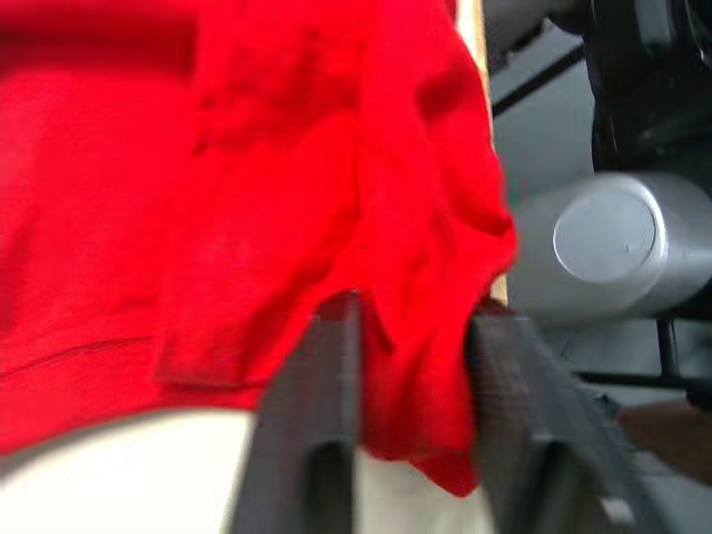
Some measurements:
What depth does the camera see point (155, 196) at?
approx. 107 millimetres
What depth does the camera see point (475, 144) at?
approx. 108 millimetres
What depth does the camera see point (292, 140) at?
approx. 111 millimetres
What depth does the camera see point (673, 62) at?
approx. 254 millimetres
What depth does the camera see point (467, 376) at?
approx. 73 millimetres
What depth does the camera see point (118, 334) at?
approx. 101 millimetres
